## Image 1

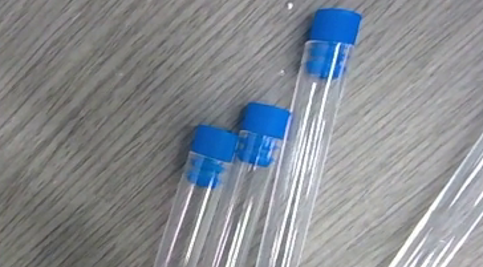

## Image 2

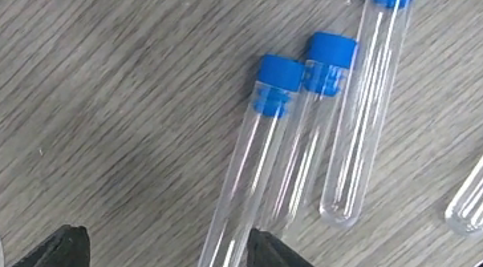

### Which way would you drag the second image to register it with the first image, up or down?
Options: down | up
down

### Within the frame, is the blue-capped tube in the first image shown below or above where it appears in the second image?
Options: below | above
below

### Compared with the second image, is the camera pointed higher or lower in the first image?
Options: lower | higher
higher

